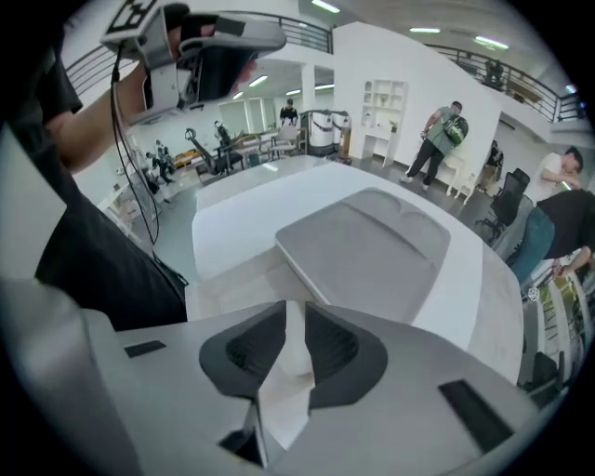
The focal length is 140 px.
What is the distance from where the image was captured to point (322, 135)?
2776 millimetres

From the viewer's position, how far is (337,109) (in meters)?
2.997

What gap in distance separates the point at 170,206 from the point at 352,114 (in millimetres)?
4460

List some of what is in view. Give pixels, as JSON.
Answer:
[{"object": "grey box", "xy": [363, 250]}]

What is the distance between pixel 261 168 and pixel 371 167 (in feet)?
9.013

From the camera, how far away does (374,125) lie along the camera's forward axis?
2.546 m

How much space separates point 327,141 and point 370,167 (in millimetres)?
1225

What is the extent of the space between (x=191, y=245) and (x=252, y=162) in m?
1.656

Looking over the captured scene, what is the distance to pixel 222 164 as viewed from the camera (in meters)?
1.747

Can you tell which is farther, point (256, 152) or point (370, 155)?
point (370, 155)

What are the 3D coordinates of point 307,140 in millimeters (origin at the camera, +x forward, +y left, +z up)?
(2976, -223, 2227)

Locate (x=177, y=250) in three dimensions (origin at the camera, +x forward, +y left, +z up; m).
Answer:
(1.247, 1.315, -0.177)

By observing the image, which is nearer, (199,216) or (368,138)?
(199,216)

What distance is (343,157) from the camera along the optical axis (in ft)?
9.140

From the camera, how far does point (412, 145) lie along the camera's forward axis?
221.6 centimetres

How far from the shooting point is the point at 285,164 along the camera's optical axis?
652 mm

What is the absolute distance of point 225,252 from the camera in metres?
0.271

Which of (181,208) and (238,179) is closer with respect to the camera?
(238,179)
